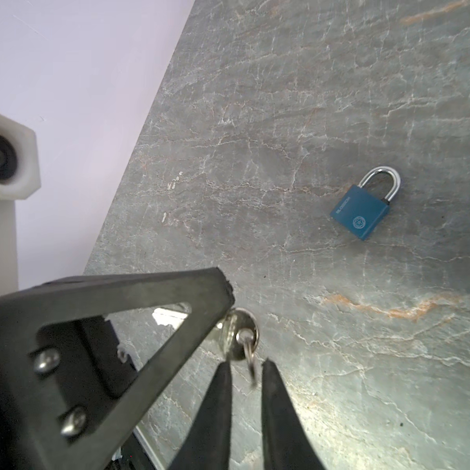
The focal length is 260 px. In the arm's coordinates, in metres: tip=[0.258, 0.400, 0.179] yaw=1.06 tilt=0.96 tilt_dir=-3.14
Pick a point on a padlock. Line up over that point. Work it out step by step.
Padlock: at (364, 212)
Spot straight below the gripper: (354, 344)
Offset right in the picture ~ 0.026 m
Offset up in the picture ~ 0.101 m
Picture right, in the arm's axes = (cos(yaw), sin(yaw)) = (cos(1.06), sin(1.06)) = (0.489, 0.872)
Picture up, in the arm's axes = (-sin(yaw), cos(yaw)) = (-0.872, 0.489)
Move = offset right * picture right + offset up * picture up = 0.026 * (0.489, 0.872) + 0.101 * (-0.872, 0.489) = (-0.075, 0.072) m
Goal = tip + move = (0.258, 0.400) + (-0.075, 0.072) = (0.183, 0.472) m
Distance to move = sqrt((-0.075)**2 + 0.072**2) = 0.104 m
Lined up before the move (within 0.02 m)? 0.104 >= 0.02, so no
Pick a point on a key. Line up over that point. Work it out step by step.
Key: at (238, 331)
Spot straight below the gripper: (354, 344)
Offset right in the picture ~ -0.002 m
Offset up in the picture ~ 0.014 m
Picture right, in the arm's axes = (cos(yaw), sin(yaw)) = (cos(1.06), sin(1.06)) = (0.489, 0.872)
Picture up, in the arm's axes = (-sin(yaw), cos(yaw)) = (-0.872, 0.489)
Move = offset right * picture right + offset up * picture up = -0.002 * (0.489, 0.872) + 0.014 * (-0.872, 0.489) = (-0.013, 0.005) m
Goal = tip + move = (0.258, 0.400) + (-0.013, 0.005) = (0.245, 0.405) m
Distance to move = sqrt((-0.013)**2 + 0.005**2) = 0.014 m
Lined up before the move (within 0.02 m)? 0.014 < 0.02, so yes
